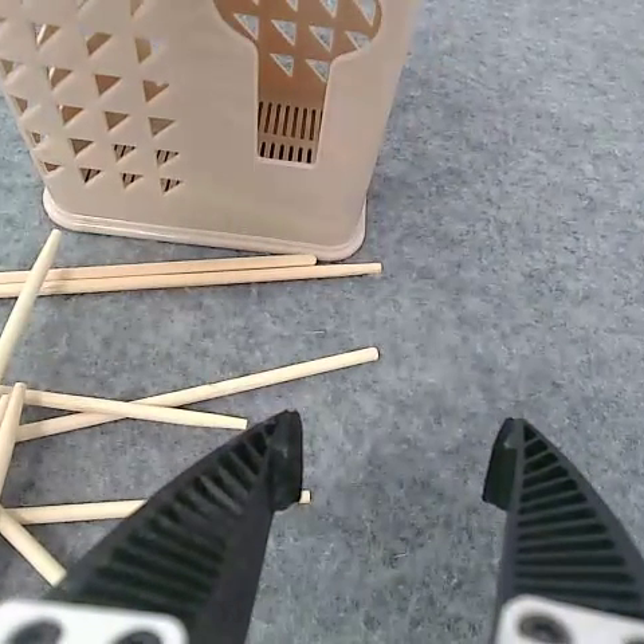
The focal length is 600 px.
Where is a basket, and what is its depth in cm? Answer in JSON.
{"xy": [195, 121], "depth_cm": 21.4}
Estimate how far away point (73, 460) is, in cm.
21.7
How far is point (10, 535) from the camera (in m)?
0.20
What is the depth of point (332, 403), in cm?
24.3
